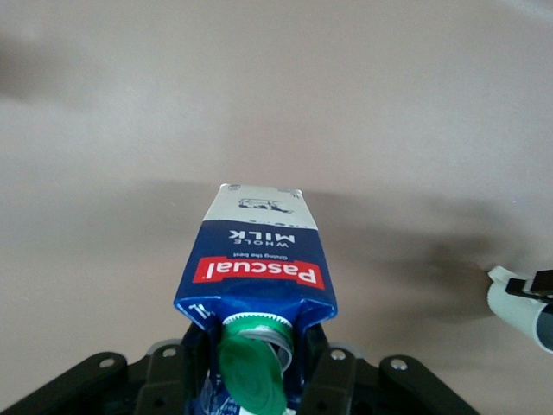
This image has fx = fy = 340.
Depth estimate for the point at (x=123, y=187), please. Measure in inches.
19.0in
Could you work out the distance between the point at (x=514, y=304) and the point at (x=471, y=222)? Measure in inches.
5.0in
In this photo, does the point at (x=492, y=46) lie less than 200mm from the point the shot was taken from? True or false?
false
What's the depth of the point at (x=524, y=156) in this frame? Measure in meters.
0.494m
